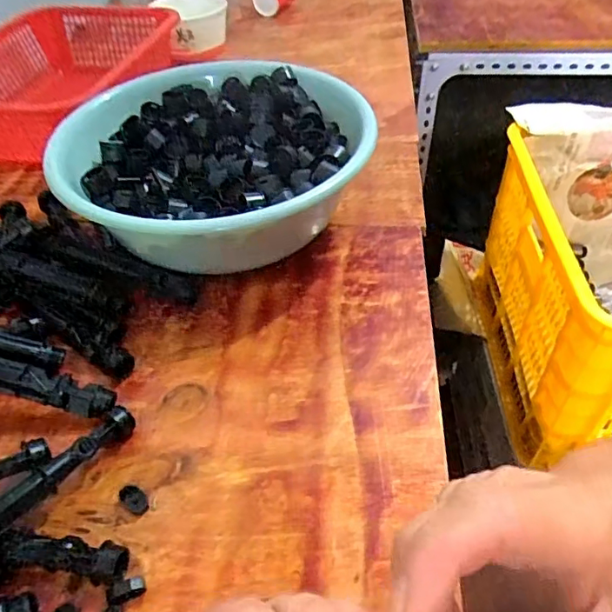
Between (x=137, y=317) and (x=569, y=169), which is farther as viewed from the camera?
(x=569, y=169)

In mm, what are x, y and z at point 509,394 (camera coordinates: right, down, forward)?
(302, 131, 783)

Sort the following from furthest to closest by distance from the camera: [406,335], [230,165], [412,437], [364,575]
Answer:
[230,165], [406,335], [412,437], [364,575]

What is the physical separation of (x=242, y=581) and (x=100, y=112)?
0.454 m

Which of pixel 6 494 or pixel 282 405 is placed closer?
pixel 6 494

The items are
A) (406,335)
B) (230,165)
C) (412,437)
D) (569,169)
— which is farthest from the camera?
(569,169)

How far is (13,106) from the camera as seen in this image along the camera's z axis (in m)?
0.565

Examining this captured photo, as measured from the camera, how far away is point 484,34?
34.42 inches

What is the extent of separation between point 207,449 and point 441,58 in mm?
776

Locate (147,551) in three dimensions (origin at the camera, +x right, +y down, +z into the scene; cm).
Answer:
(-9.9, 15.3, 32.9)

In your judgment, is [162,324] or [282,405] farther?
[162,324]

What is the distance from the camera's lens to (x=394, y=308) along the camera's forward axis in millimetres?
457

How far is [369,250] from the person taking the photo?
51.5 cm

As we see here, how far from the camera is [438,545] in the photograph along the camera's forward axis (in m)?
0.162

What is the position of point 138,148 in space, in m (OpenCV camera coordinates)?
(-0.171, -0.161, 0.539)

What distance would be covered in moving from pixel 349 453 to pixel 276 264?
7.81 inches

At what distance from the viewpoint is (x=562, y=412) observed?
62.7cm

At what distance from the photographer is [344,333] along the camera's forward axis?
44.1 cm

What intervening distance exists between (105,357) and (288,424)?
157mm

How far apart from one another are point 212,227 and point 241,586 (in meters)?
0.245

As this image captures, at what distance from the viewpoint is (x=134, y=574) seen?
0.319 m

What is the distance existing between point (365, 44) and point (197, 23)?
10.93 inches

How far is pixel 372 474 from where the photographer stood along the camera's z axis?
1.162 ft
